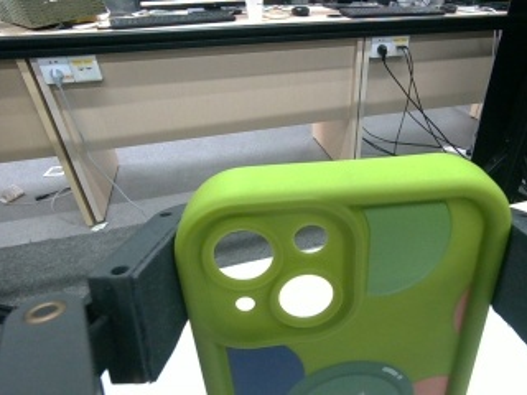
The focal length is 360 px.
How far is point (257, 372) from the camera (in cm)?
9.3
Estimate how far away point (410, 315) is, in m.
0.090
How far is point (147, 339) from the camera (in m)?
0.071
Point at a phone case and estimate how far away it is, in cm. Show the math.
Position in the image: (354, 318)
Endpoints: (180, 274), (496, 274)
Apparent size = 496 − 180 = 316 px
Real size ≈ 7.5 cm
Depth = focal length × real size / apparent size = 360 × 7.5 / 316 = 8.5 cm
